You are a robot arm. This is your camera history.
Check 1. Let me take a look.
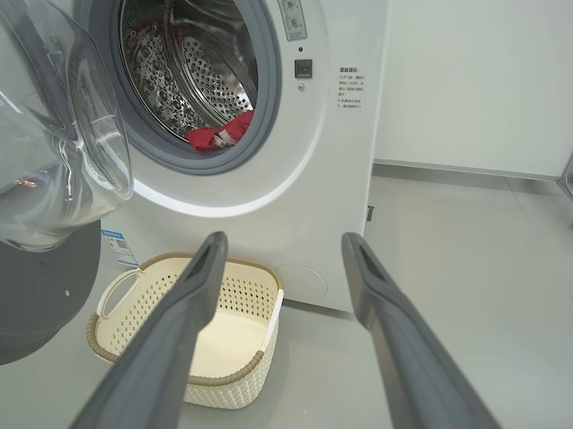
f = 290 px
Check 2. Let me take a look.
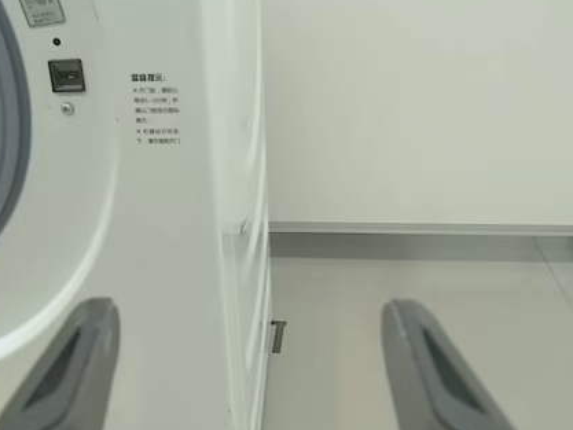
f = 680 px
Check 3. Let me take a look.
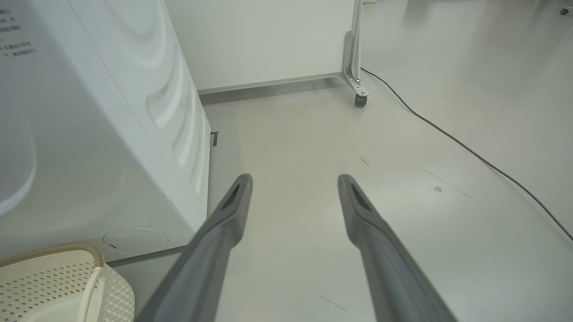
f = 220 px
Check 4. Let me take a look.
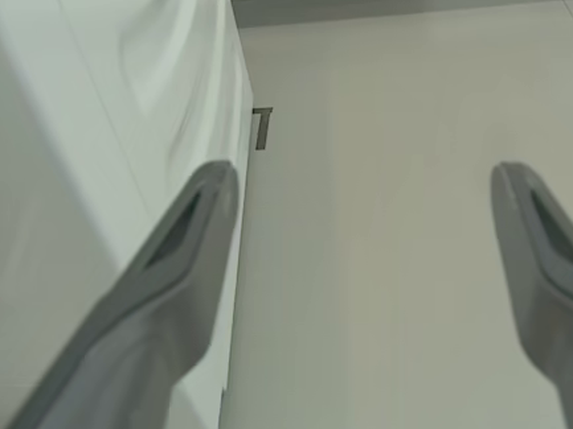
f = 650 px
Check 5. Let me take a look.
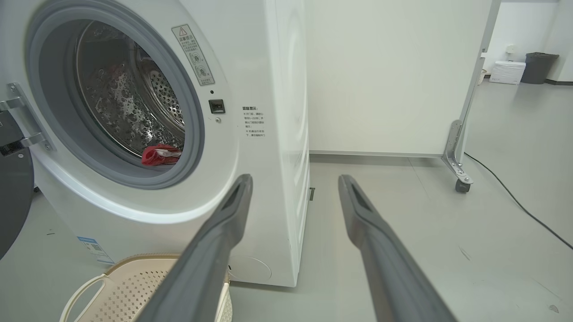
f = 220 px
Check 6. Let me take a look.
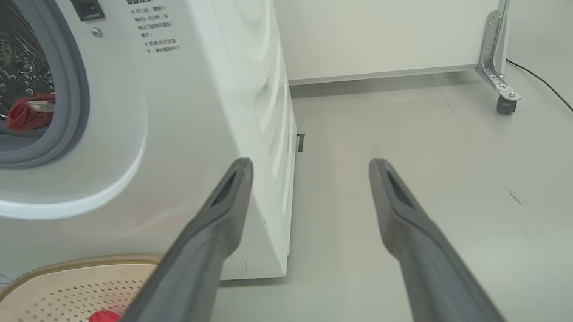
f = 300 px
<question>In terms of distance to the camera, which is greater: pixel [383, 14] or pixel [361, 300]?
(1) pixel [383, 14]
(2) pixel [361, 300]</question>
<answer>1</answer>
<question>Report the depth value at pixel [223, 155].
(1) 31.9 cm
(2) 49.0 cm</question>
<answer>1</answer>
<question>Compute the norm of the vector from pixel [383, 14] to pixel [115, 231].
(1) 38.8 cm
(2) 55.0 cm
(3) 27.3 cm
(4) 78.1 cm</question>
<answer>4</answer>
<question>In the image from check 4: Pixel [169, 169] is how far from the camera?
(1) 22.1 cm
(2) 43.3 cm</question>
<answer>2</answer>
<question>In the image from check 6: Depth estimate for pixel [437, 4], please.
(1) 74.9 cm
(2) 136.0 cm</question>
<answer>1</answer>
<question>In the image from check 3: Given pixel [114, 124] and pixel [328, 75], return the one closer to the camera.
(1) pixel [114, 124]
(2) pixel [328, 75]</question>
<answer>1</answer>
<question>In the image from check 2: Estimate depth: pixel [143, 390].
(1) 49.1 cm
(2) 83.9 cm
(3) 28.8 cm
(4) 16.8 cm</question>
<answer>1</answer>
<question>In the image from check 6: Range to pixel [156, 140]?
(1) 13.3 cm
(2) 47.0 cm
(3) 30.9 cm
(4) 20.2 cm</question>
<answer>3</answer>
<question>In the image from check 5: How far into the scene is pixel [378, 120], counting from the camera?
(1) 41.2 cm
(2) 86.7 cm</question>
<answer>2</answer>
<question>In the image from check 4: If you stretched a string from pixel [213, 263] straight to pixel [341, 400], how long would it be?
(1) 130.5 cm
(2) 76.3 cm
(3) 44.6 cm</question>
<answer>3</answer>
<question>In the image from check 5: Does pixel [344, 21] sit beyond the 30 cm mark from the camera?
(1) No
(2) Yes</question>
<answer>2</answer>
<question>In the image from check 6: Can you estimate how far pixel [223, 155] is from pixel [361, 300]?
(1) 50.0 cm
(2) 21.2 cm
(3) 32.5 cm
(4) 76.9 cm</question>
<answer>3</answer>
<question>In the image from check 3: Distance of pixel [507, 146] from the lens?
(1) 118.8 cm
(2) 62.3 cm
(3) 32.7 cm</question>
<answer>2</answer>
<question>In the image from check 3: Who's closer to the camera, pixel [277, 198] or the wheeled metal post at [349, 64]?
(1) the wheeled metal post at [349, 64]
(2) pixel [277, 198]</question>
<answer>2</answer>
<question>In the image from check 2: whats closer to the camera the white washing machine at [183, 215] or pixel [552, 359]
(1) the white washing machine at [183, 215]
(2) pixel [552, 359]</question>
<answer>1</answer>
